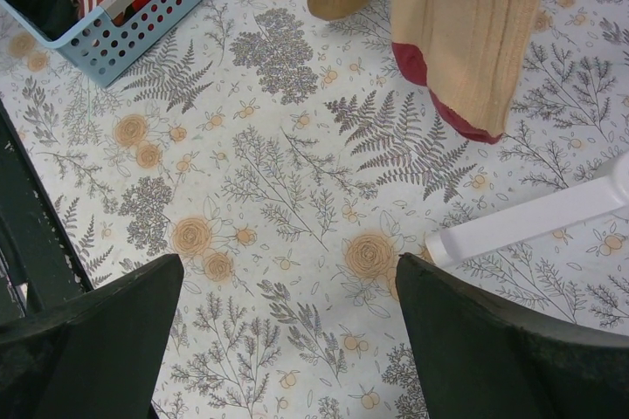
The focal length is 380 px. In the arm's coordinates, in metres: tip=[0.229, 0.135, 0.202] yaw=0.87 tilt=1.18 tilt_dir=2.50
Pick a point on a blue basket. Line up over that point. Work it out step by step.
Blue basket: at (99, 45)
Spot straight below the gripper: (321, 300)
Error right in the picture ≈ -0.219 m
Error up in the picture ≈ 0.258 m
Picture right, in the arm's axes = (cos(yaw), sin(yaw)) = (cos(0.87), sin(0.87)) = (0.645, 0.764)
Picture up, in the arm's axes = (-sin(yaw), cos(yaw)) = (-0.764, 0.645)
Move = error right × picture right + error up × picture up = -0.219 × (0.645, 0.764) + 0.258 × (-0.764, 0.645) = (-0.338, -0.001) m
Goal = tip + move = (0.229, 0.135) + (-0.338, -0.001) = (-0.109, 0.134) m
Length of the move = √((-0.338)² + (-0.001)²) = 0.338 m
Lined up already (within 0.02 m)? 0.338 ≥ 0.02, so no
